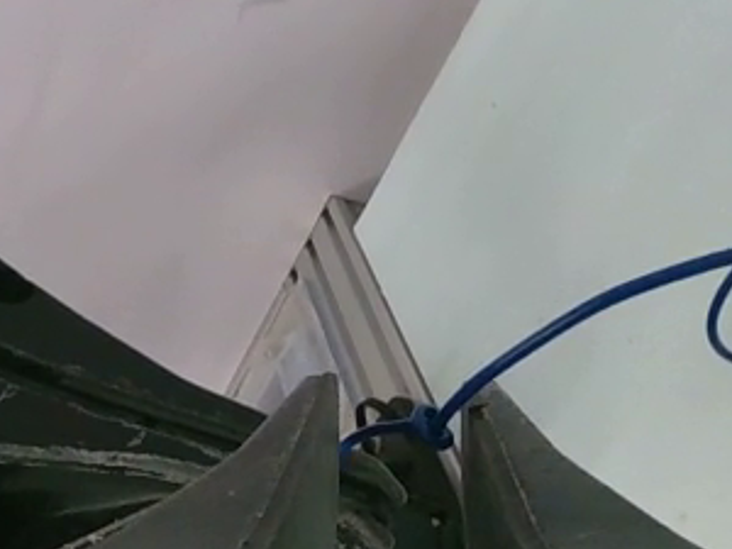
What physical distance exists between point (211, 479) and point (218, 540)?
0.056 feet

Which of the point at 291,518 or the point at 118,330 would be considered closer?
the point at 291,518

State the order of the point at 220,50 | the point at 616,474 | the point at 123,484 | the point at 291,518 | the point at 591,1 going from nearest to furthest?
the point at 291,518
the point at 123,484
the point at 616,474
the point at 591,1
the point at 220,50

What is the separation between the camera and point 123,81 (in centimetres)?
64.4

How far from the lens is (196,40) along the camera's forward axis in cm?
63.9

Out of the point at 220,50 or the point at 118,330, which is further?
the point at 118,330

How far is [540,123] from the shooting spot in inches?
20.91

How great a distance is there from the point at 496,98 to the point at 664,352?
220 millimetres

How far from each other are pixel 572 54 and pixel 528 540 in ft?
1.55

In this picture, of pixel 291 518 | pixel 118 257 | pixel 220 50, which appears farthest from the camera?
pixel 118 257

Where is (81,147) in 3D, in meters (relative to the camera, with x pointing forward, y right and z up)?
(0.665, -0.195, 0.087)

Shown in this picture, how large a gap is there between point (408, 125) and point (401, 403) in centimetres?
24.0

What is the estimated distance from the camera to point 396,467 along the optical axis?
0.55 meters

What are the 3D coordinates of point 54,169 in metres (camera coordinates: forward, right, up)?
(0.669, -0.214, 0.072)

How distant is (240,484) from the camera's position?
98mm

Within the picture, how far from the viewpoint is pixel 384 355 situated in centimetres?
61.5

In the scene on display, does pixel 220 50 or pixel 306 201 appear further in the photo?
pixel 306 201

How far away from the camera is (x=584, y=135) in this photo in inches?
19.45

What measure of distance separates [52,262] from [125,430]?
58.3 centimetres

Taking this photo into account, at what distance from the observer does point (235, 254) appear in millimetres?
752

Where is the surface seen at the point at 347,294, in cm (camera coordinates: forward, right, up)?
(67.9, -1.2, -1.4)

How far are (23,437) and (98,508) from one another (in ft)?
0.07

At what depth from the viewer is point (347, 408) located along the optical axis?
0.64 metres
